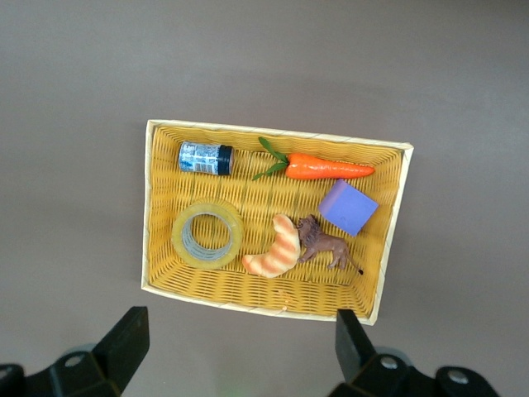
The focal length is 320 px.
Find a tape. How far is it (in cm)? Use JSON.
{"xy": [199, 256], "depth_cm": 52.4}
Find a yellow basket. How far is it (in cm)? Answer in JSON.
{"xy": [309, 293], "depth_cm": 54.8}
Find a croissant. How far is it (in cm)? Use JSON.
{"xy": [270, 264], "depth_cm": 53.2}
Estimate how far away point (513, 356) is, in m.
0.58
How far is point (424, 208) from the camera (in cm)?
53.6
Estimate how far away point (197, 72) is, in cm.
51.4
